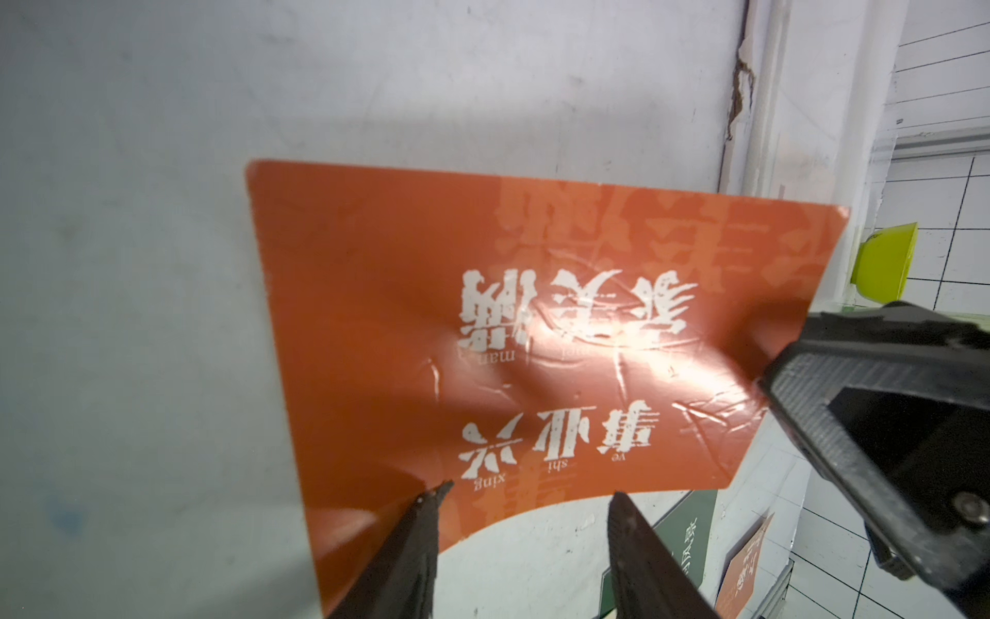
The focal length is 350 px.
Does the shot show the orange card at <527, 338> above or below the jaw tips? Above.
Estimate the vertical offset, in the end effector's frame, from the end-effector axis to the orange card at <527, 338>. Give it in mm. up by 43
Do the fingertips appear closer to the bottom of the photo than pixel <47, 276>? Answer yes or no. Yes.
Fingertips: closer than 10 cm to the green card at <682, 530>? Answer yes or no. No.
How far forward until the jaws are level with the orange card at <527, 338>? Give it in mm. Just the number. 12
